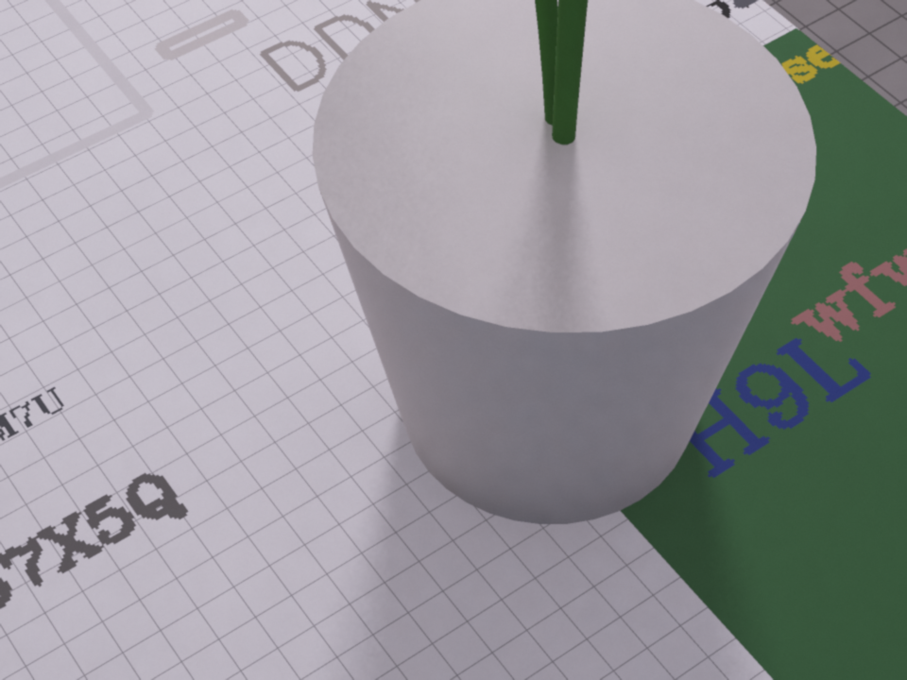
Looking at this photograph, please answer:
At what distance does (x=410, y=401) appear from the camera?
1.057ft

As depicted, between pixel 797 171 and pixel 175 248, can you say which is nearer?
pixel 797 171

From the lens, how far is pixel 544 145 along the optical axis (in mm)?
296

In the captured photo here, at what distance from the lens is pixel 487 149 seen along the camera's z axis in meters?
0.296

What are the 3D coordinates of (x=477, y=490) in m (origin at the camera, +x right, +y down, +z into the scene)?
(0.005, 0.030, 0.336)

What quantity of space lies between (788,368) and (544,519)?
6.7cm

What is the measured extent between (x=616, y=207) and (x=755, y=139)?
30 mm

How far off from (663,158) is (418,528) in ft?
0.310

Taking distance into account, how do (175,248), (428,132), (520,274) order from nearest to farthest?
(520,274), (428,132), (175,248)

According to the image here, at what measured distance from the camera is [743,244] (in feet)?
0.925

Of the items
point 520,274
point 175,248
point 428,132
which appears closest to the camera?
point 520,274

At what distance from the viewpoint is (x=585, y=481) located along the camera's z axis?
32.4 cm

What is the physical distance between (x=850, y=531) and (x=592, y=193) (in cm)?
9.9

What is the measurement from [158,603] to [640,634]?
94mm

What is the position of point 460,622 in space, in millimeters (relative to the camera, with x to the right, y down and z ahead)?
(1, 55, 328)

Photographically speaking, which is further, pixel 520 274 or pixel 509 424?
pixel 509 424

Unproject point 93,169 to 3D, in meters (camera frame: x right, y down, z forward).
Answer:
(-0.086, -0.041, 0.403)

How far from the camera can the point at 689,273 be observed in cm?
27.8

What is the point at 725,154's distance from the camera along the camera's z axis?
0.295 metres

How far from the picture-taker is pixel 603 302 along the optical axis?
0.901 ft

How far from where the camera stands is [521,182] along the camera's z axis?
29.1cm

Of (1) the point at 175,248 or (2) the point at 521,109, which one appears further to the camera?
(1) the point at 175,248
